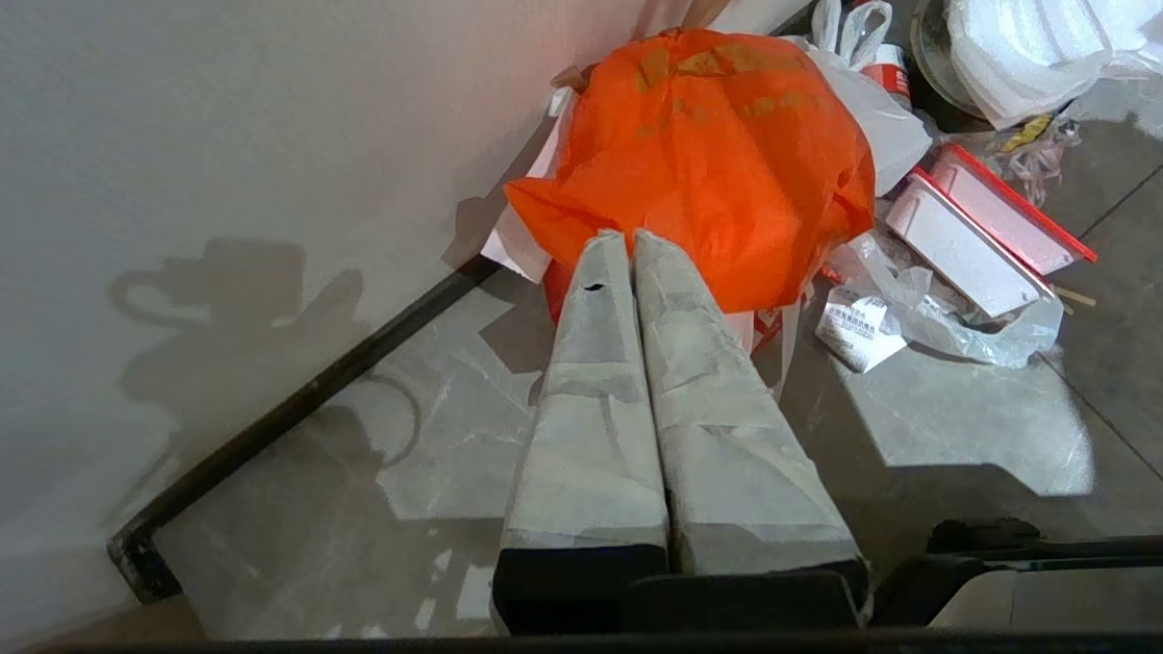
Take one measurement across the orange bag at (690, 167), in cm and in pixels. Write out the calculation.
Real size ≈ 19.4 cm
Edge pixels: (594, 73), (805, 281)
Apparent size = √((805 - 594)² + (281 - 73)²) = 296 px
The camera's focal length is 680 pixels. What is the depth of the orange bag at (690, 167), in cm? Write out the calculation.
Distance from the camera = focal length × real size / apparent size = 680 × 19.4 / 296 = 44.6 cm
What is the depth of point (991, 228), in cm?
63.3
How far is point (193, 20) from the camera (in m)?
0.257
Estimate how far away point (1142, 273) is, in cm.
70.8
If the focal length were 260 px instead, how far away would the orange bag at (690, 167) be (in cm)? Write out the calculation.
Distance from the camera = focal length × real size / apparent size = 260 × 19.4 / 296 = 17.0 cm
